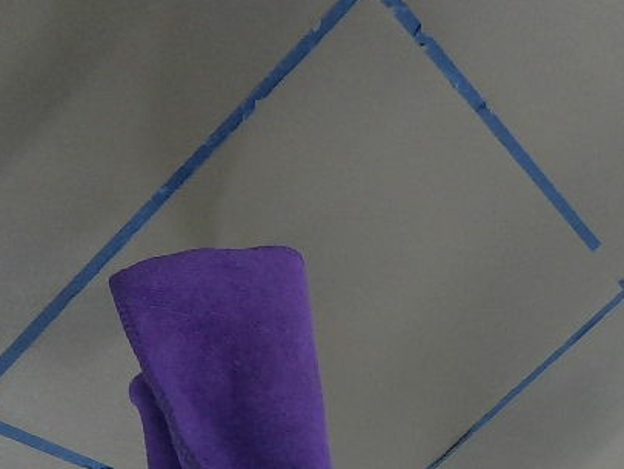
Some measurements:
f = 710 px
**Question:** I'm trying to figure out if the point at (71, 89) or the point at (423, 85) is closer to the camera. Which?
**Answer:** The point at (71, 89).

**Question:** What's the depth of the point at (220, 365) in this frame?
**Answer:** 33.5 cm.

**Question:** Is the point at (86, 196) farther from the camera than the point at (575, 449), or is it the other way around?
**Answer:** The point at (575, 449).

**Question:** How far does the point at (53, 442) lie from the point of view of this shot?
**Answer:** 53.3 cm.

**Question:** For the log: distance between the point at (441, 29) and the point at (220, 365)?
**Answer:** 26.9 cm.

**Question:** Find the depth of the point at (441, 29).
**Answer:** 47.0 cm.

